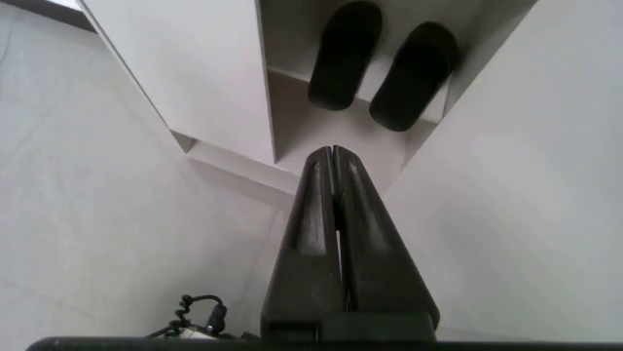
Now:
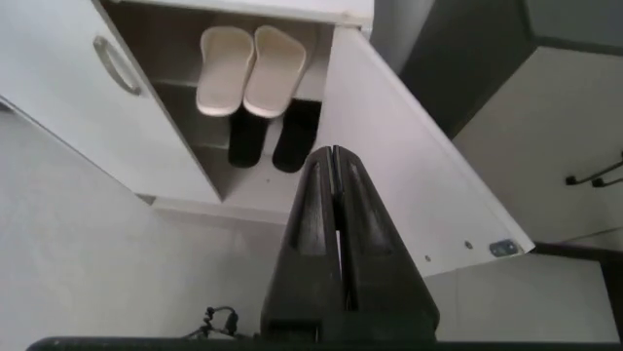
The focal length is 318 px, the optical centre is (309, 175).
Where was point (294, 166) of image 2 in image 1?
[400, 123]
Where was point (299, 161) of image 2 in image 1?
[405, 114]
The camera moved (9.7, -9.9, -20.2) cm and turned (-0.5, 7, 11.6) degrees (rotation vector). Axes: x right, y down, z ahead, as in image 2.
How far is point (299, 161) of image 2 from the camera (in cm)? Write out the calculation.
Match in image 1: (405, 114)
Lens distortion: small
Without the rotation = (405, 114) rotated by (0.5, -7, -11.6) degrees = (350, 99)
Parallax in y = 99 - 161 = -62 px
Pixels from centre = 99 - 175 = -76 px
Depth = (focal length * move down - pixels from centre * move ahead) / parallax = (318 * (-9.9) - (-76) * (-20.2)) / (-62) = (-3148.2 - 1535.2) / (-62) = -4683.4 / (-62) = 75.5 cm
